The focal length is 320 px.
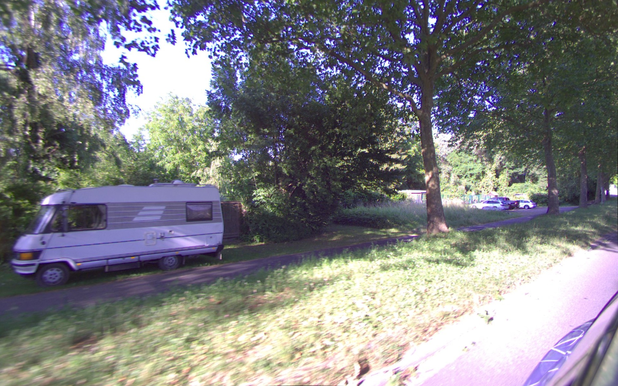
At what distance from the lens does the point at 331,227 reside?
69.4 ft

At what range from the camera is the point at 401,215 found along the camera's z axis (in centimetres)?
2367

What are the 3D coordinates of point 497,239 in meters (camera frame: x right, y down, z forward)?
(5.42, 1.37, 8.99)

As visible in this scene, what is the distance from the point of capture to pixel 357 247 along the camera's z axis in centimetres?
1413

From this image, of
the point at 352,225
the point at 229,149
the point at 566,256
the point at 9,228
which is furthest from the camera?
the point at 352,225

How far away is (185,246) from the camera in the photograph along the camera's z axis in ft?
34.1

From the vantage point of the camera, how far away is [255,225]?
651 inches

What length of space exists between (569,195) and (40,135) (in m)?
79.5

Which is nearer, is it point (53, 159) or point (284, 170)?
point (53, 159)

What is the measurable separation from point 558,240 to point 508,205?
125 ft

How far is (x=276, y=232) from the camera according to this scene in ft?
55.2

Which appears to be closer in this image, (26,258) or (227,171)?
(26,258)

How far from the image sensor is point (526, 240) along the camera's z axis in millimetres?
8729

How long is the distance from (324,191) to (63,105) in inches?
453

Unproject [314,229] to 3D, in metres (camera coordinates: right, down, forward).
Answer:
(0.56, 2.33, 19.14)

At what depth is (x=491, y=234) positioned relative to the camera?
9832 millimetres

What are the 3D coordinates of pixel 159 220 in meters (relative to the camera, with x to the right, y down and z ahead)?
(-4.53, 0.95, 9.96)

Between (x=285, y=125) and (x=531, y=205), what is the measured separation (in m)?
48.4

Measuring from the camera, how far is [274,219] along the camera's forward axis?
1757 centimetres

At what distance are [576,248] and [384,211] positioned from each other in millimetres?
16283

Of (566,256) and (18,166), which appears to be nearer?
(566,256)

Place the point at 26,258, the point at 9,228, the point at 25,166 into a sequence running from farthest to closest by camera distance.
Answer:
1. the point at 25,166
2. the point at 9,228
3. the point at 26,258

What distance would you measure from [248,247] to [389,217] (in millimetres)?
11009
